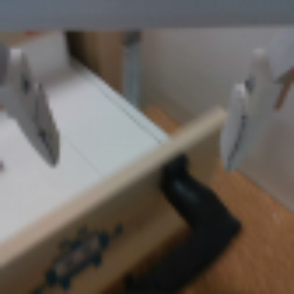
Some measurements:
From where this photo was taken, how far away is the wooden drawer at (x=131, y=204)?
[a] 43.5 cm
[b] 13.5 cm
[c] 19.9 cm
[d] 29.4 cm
d
